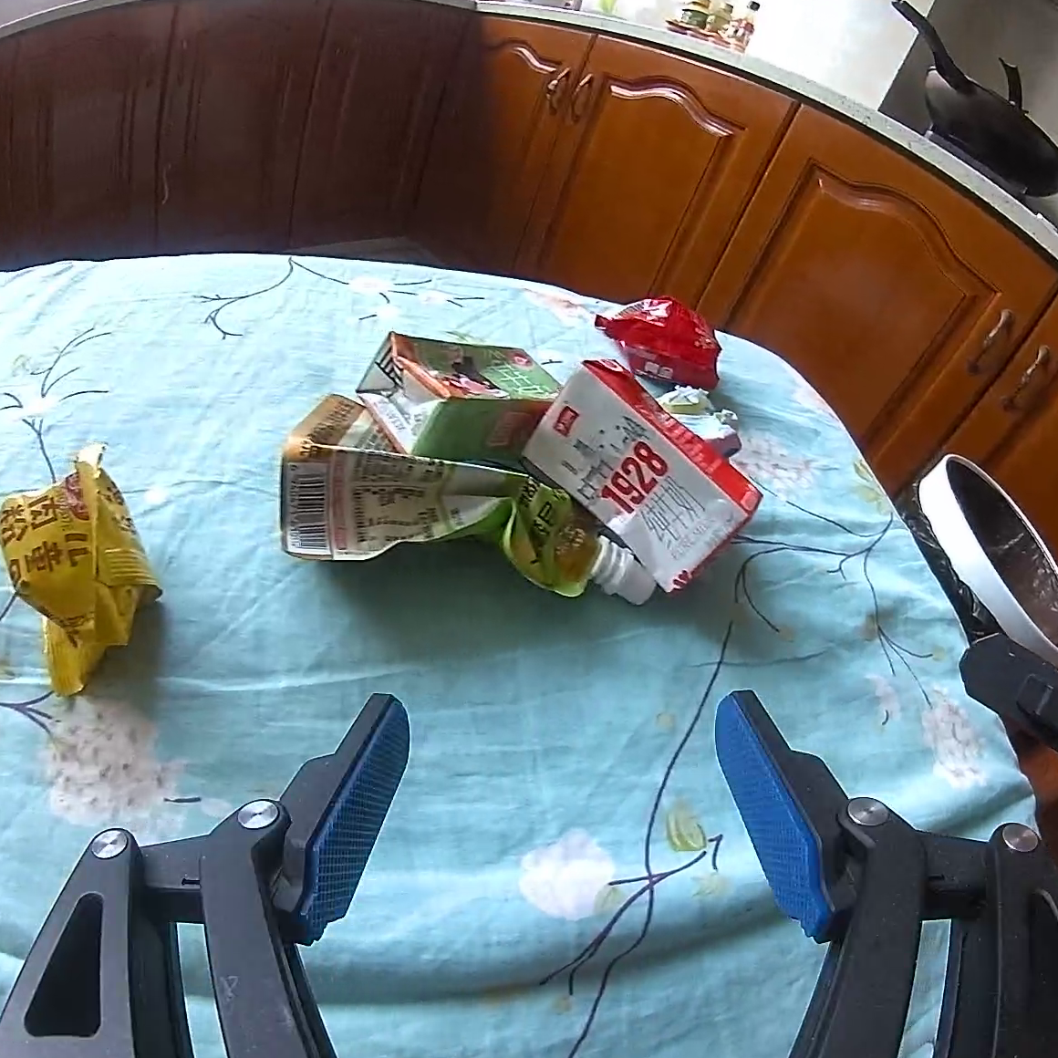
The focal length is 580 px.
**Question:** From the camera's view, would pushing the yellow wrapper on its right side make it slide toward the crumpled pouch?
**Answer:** no

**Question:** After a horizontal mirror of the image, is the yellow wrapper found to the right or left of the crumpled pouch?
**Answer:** right

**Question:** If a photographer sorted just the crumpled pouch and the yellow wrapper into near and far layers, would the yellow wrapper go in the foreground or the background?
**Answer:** the foreground

